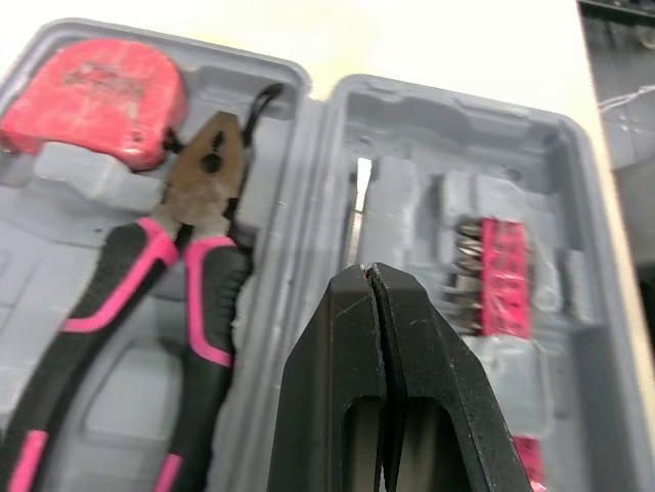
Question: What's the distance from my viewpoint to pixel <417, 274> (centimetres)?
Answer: I'd say 15.2 cm.

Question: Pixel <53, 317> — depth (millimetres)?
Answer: The camera is 127 mm from pixel <53, 317>.

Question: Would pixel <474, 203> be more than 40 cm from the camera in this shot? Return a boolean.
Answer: false

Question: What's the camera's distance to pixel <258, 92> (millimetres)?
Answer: Roughly 183 mm from the viewpoint.

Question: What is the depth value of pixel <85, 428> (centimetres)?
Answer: The camera is 11.5 cm from pixel <85, 428>.

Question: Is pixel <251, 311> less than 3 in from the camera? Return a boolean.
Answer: false

